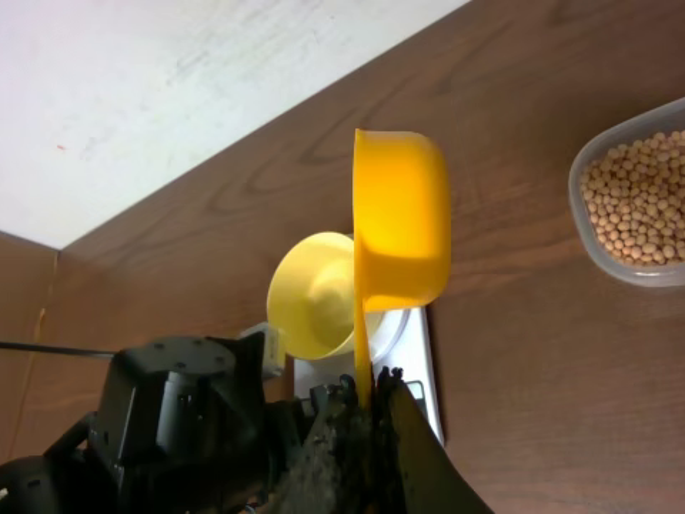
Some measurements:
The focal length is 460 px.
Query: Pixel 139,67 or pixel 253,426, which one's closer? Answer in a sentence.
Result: That would be pixel 253,426.
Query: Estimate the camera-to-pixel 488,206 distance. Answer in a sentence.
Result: It's 17.3 in away.
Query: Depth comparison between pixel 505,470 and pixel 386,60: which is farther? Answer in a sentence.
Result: The more distant is pixel 386,60.
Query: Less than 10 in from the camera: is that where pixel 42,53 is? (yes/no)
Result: No
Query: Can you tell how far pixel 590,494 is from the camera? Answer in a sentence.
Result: It's 12.5 in away.
